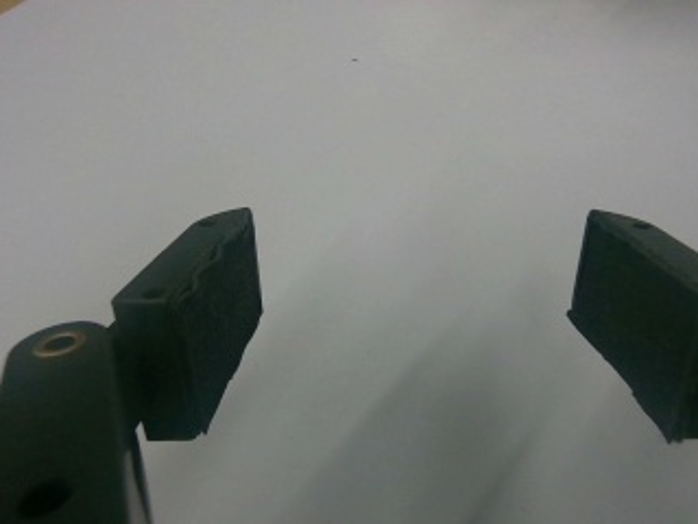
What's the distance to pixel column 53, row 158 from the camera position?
0.232 metres

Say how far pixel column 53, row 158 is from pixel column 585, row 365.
0.241 metres

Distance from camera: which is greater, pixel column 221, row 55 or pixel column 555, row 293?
pixel column 221, row 55

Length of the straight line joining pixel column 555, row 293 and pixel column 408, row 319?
0.044 metres

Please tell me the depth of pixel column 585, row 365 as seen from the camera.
0.122 metres

